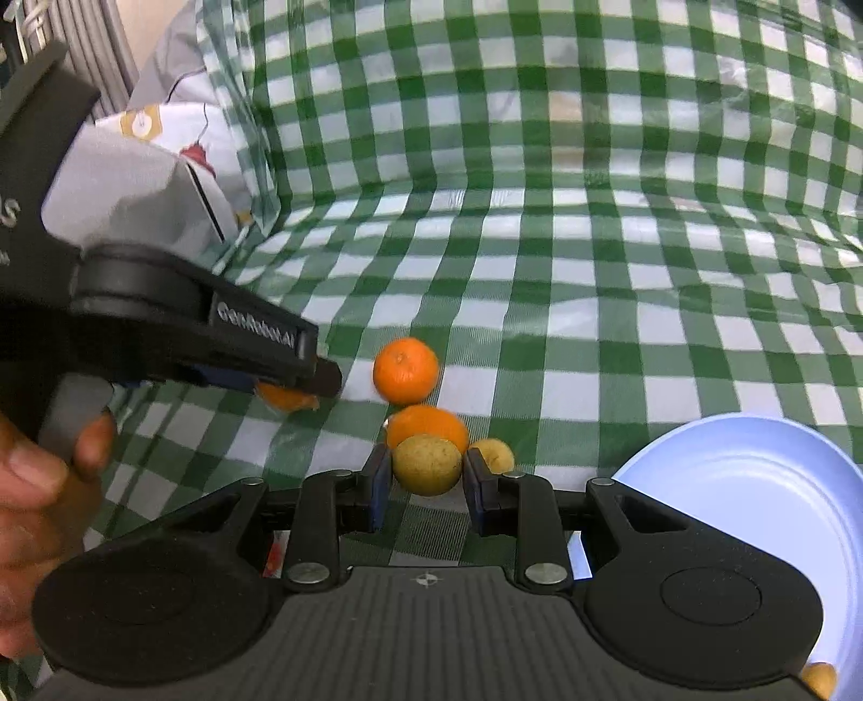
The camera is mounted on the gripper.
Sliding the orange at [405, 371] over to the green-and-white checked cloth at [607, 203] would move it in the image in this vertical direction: up.
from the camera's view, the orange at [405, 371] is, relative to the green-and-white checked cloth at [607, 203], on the left.
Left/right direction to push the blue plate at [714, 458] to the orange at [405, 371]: left.
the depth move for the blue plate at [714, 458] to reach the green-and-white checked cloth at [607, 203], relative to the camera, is farther
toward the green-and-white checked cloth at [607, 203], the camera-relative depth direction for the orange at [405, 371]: farther
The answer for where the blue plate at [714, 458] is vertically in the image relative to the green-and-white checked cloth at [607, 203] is down.
